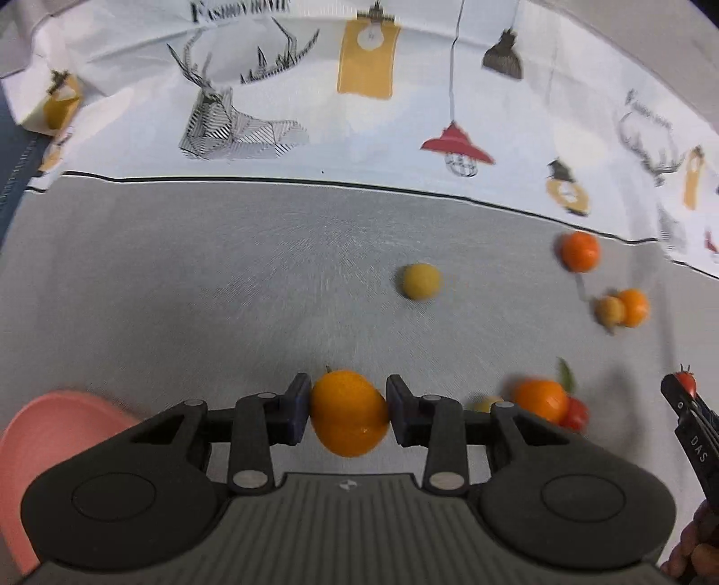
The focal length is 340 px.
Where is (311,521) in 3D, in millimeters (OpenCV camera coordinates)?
(-7, 39, 49)

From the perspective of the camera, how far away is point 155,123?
273 mm

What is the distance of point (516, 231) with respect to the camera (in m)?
0.277

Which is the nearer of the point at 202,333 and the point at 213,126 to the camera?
the point at 202,333

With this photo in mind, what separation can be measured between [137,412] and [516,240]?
13.14 inches

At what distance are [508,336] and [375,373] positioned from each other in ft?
0.358

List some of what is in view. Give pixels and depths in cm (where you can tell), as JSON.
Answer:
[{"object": "grey cloth", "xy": [225, 293], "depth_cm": 22.6}, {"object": "pink bowl", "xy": [50, 432]}, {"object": "orange fruit", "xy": [348, 421], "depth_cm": 12.3}, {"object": "stem", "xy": [565, 375], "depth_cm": 23.0}]

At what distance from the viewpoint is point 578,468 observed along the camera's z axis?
55 mm

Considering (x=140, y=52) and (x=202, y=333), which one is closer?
(x=202, y=333)

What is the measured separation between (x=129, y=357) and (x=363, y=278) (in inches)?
7.12

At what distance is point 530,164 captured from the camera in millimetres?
314

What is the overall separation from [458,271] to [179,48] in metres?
0.396

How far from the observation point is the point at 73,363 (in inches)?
7.30

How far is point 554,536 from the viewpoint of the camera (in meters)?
0.039

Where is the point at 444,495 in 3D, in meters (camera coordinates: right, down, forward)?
(0.018, 0.038, 0.056)

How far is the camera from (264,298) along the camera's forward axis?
0.748ft

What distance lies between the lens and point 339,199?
0.267m

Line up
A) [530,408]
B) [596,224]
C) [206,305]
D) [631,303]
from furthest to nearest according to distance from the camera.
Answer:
[596,224] → [631,303] → [206,305] → [530,408]
